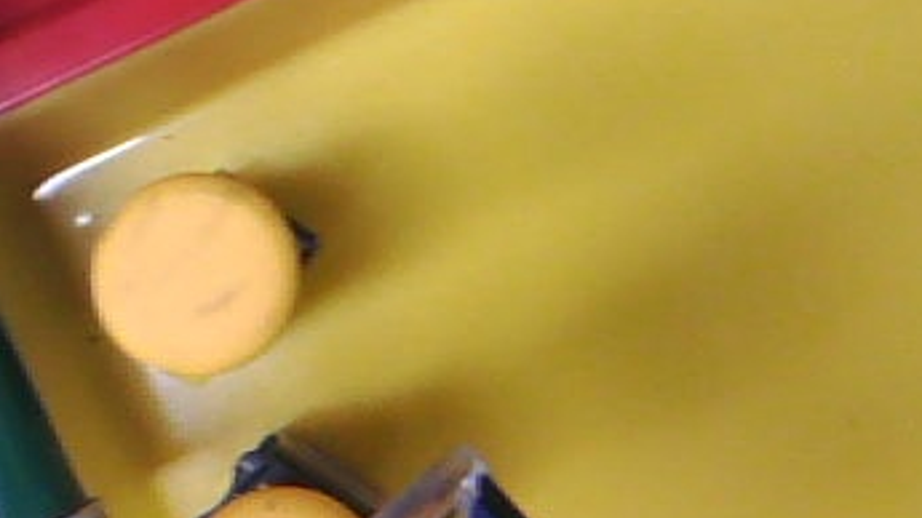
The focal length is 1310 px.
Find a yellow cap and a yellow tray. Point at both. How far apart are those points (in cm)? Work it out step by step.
Yellow cap: pixel (196, 263), depth: about 24.4 cm
Yellow tray: pixel (760, 166), depth: about 32.4 cm
Gap in the image plane: about 13.1 cm
Depth gap = 32.4 - 24.4 = 8.0 cm
Straight-line distance = sqrt(gap in the image plane^2 + depth gap^2) = sqrt(13.1^2 + 8.0^2) = 15.3 cm
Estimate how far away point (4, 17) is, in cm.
31.0
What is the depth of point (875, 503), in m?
0.329
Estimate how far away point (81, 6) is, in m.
0.285
